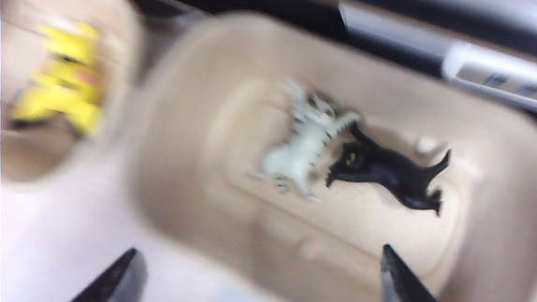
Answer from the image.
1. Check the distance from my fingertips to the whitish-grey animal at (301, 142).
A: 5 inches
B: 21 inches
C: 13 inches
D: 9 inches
A
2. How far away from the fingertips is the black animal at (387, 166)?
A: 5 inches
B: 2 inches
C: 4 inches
A
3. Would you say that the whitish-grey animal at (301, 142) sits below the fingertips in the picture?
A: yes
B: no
B
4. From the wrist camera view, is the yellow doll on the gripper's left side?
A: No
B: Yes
B
